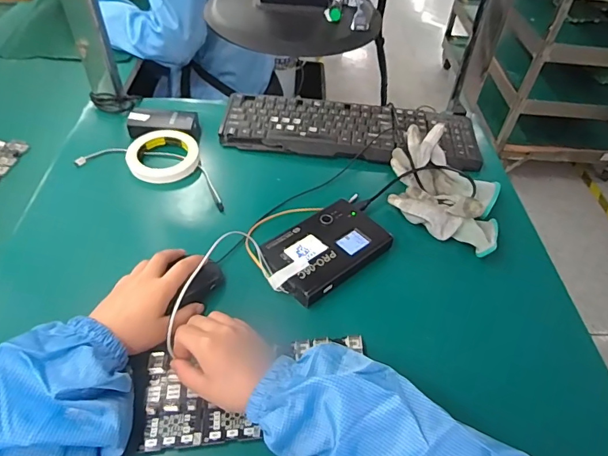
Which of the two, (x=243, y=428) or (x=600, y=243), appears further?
(x=600, y=243)

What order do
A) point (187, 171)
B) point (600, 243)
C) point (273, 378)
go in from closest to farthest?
point (273, 378), point (187, 171), point (600, 243)

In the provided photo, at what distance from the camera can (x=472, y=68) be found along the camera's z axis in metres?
0.76

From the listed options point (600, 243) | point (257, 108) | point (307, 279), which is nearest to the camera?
point (307, 279)

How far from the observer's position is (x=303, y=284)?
50.5cm

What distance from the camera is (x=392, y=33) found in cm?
263.8

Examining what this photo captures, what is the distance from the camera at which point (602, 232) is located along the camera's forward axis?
161.1 cm

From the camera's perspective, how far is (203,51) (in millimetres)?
1099

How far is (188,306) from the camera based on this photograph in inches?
18.96

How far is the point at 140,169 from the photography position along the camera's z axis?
65.5cm

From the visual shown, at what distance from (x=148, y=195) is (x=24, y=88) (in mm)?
454

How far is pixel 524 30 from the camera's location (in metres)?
1.61

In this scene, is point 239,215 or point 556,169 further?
point 556,169

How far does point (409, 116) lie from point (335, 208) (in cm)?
27.9

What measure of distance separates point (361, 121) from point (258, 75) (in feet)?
1.78

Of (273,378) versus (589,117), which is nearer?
(273,378)

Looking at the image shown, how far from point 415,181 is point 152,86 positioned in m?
0.84

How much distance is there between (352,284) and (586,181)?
1869 millimetres

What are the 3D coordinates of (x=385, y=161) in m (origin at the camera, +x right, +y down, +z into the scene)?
(0.130, -0.104, 0.684)

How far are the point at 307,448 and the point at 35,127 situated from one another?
0.75 meters

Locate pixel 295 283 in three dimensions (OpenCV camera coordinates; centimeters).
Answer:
(-0.9, 6.7, 50.7)

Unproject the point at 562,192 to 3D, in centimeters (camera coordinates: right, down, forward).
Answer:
(111.1, -15.0, 180.8)

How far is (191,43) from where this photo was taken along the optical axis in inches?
38.23
